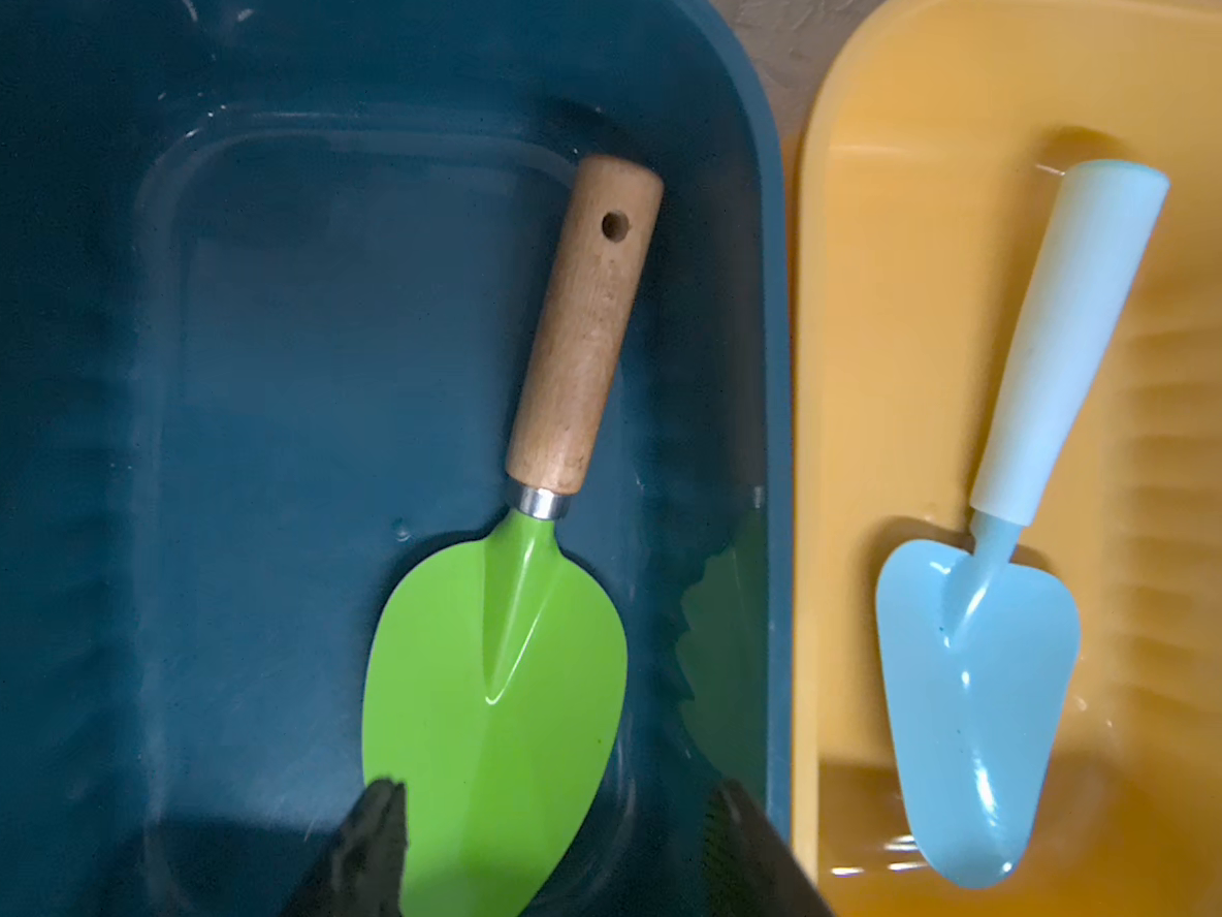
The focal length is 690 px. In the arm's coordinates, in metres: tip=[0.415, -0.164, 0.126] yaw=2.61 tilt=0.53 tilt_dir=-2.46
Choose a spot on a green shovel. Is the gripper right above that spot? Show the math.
Green shovel: pixel (495, 661)
Going straight down, the gripper lands at: (500, 632)
Error right in the picture ≈ -0.001 m
Error up in the picture ≈ -0.009 m
Picture right, in the arm's axes = (cos(yaw), sin(yaw)) = (cos(2.61), sin(2.61)) = (-0.862, 0.507)
Picture up, in the arm's axes = (-sin(yaw), cos(yaw)) = (-0.507, -0.862)
Move = error right × picture right + error up × picture up = -0.001 × (-0.862, 0.507) + (-0.009) × (-0.507, -0.862) = (0.005, 0.007) m
Goal = tip + move = (0.415, -0.164) + (0.005, 0.007) = (0.420, -0.157) m
Distance to move = √(0.005² + 0.007²) = 0.009 m
Lined up (within 0.02 m)? 0.009 < 0.02, so yes
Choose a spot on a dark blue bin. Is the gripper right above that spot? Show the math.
Dark blue bin: pixel (255, 106)
Going straight down, the gripper lands at: (500, 632)
Error right in the picture ≈ -0.062 m
Error up in the picture ≈ 0.128 m
Picture right, in the arm's axes = (cos(yaw), sin(yaw)) = (cos(2.61), sin(2.61)) = (-0.862, 0.507)
Picture up, in the arm's axes = (-sin(yaw), cos(yaw)) = (-0.507, -0.862)
Move = error right × picture right + error up × picture up = -0.062 × (-0.862, 0.507) + 0.128 × (-0.507, -0.862) = (-0.011, -0.142) m
Goal = tip + move = (0.415, -0.164) + (-0.011, -0.142) = (0.404, -0.306) m
Distance to move = √((-0.011)² + (-0.142)²) = 0.142 m
Lined up (within 0.02 m)? 0.142 ≥ 0.02, so no
